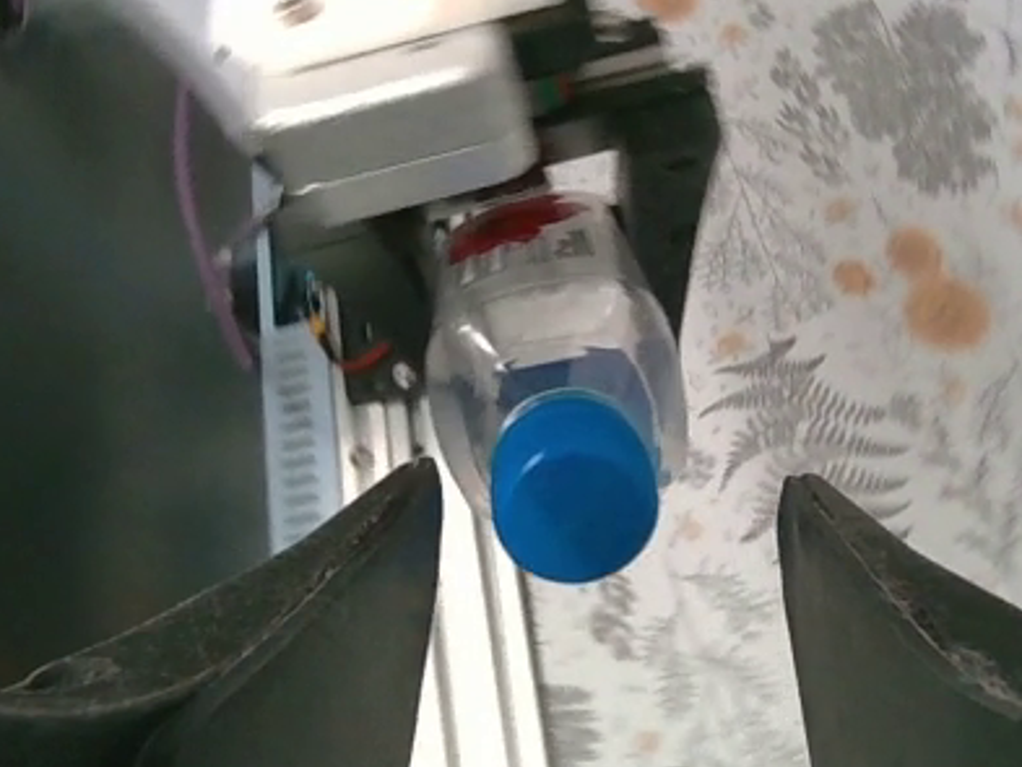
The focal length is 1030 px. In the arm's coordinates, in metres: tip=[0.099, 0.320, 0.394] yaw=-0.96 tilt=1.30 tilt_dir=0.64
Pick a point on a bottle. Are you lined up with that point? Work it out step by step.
Bottle: pixel (555, 396)
Going straight down, the gripper lands at: (627, 548)
Error right in the picture ≈ -0.014 m
Error up in the picture ≈ 0.028 m
Picture right, in the arm's axes = (cos(yaw), sin(yaw)) = (cos(-0.96), sin(-0.96)) = (0.574, -0.819)
Picture up, in the arm's axes = (-sin(yaw), cos(yaw)) = (0.819, 0.574)
Move = error right × picture right + error up × picture up = -0.014 × (0.574, -0.819) + 0.028 × (0.819, 0.574) = (0.015, 0.028) m
New position = tip + move = (0.099, 0.320) + (0.015, 0.028) = (0.114, 0.348) m
Distance to move = √(0.015² + 0.028²) = 0.032 m
Lined up (within 0.02 m)? 0.032 ≥ 0.02, so no
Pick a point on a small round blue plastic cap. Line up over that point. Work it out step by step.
Small round blue plastic cap: pixel (573, 469)
Going straight down, the gripper lands at: (627, 548)
Error right in the picture ≈ -0.009 m
Error up in the picture ≈ 0.011 m
Picture right, in the arm's axes = (cos(yaw), sin(yaw)) = (cos(-0.96), sin(-0.96)) = (0.574, -0.819)
Picture up, in the arm's axes = (-sin(yaw), cos(yaw)) = (0.819, 0.574)
Move = error right × picture right + error up × picture up = -0.009 × (0.574, -0.819) + 0.011 × (0.819, 0.574) = (0.004, 0.014) m
New position = tip + move = (0.099, 0.320) + (0.004, 0.014) = (0.103, 0.334) m
Distance to move = √(0.004² + 0.014²) = 0.015 m
Already lined up (within 0.02 m)? 0.015 < 0.02, so yes
